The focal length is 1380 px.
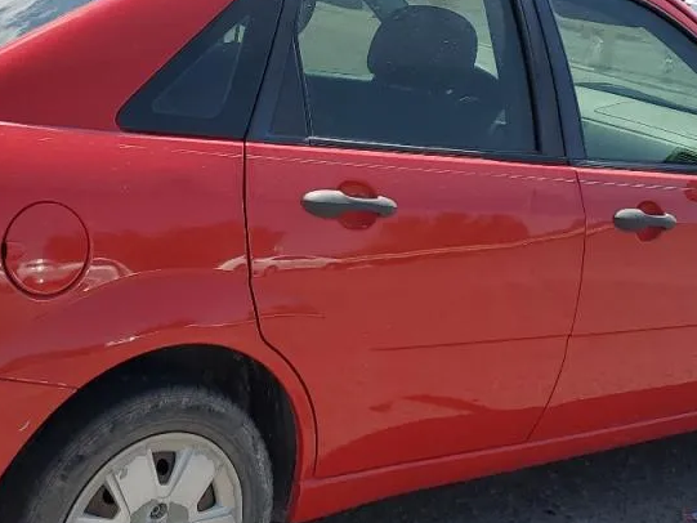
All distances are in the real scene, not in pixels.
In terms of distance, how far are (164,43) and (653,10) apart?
6.02 ft

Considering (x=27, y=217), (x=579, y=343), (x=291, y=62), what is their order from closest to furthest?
(x=27, y=217) → (x=291, y=62) → (x=579, y=343)

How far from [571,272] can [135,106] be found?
138 cm

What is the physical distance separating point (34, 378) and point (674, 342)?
7.09 feet

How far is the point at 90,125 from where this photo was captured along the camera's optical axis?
2764 millimetres

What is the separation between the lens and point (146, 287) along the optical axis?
2788 mm

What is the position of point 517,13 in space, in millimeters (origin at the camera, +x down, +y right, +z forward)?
(-661, 445, 3748)

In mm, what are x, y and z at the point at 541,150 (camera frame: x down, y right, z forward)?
(-291, 500, 3679)

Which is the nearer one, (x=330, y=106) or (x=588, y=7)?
(x=330, y=106)

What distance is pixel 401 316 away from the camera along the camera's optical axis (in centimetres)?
331

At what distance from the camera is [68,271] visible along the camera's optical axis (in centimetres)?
268

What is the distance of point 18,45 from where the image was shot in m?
2.78

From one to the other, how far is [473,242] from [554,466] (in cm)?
163

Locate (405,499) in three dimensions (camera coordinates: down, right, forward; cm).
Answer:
(75, 17, 436)

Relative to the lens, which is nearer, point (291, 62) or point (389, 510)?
point (291, 62)

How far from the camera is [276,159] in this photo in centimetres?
303

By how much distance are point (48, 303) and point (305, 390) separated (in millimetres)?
749

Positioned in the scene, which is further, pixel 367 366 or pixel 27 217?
pixel 367 366

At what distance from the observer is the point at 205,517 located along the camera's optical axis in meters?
3.11

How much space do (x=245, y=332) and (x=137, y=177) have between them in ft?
1.44

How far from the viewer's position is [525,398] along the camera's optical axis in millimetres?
3776

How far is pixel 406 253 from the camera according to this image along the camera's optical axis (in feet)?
10.7

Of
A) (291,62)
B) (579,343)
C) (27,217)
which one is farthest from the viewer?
(579,343)
